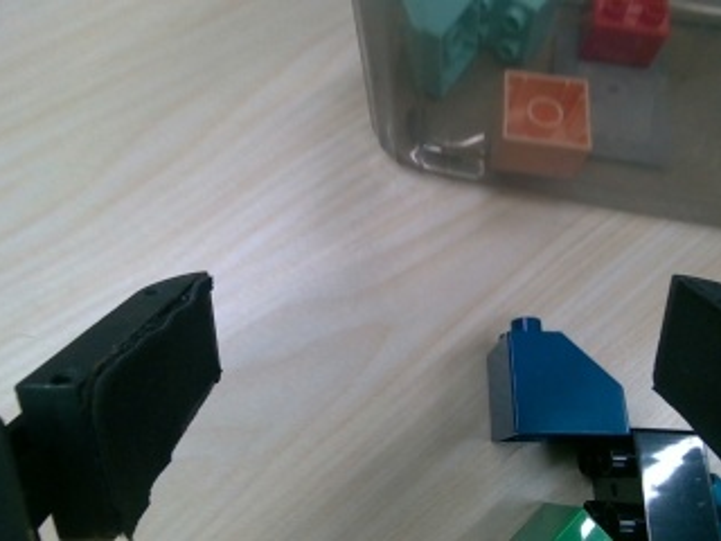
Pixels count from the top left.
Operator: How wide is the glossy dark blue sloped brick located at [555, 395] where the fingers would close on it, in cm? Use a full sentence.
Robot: To grasp the glossy dark blue sloped brick located at [555, 395], the gripper must open about 3.4 centimetres.
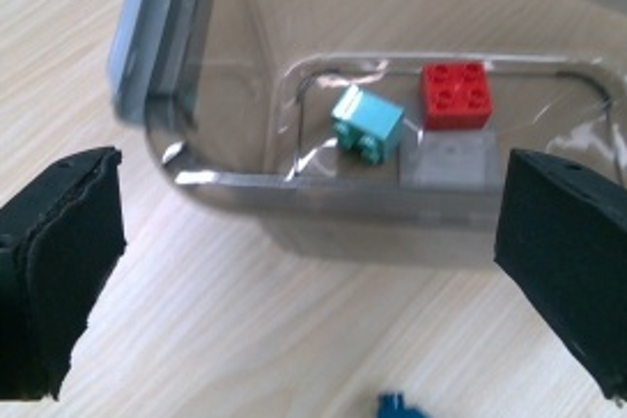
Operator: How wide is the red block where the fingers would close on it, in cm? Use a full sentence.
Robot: To grasp the red block, the gripper must open about 3.2 centimetres.
